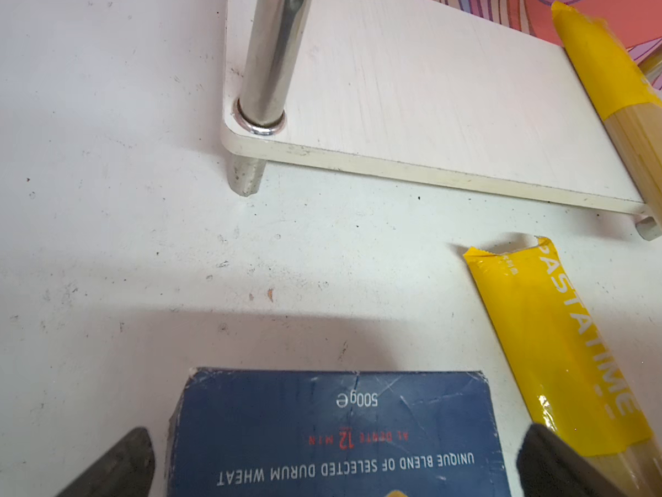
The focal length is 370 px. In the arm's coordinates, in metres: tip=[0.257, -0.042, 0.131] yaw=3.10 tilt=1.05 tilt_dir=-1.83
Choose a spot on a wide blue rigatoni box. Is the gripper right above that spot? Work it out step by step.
Wide blue rigatoni box: pixel (334, 487)
Spot straight below the gripper: (280, 462)
Offset right in the image ≈ 0.021 m
Offset up in the image ≈ -0.008 m
Image right, in the arm's axes = (cos(yaw), sin(yaw)) = (cos(3.10), sin(3.10)) = (-0.999, 0.042)
Image up, in the arm's axes = (-sin(yaw), cos(yaw)) = (-0.042, -0.999)
Move = offset right × image right + offset up × image up = 0.021 × (-0.999, 0.042) + (-0.008) × (-0.042, -0.999) = (-0.021, 0.009) m
Goal = tip + move = (0.257, -0.042) + (-0.021, 0.009) = (0.236, -0.033) m
Distance to move = √((-0.021)² + 0.009²) = 0.023 m
Lined up (within 0.02 m)? 0.023 ≥ 0.02, so no
